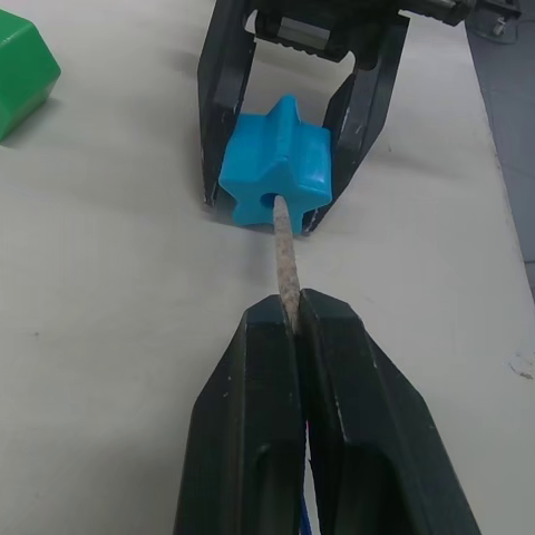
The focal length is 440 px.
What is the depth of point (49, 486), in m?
0.10
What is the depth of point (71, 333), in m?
0.12
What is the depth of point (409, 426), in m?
0.06
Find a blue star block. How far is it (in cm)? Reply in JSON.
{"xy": [274, 165], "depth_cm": 12.0}
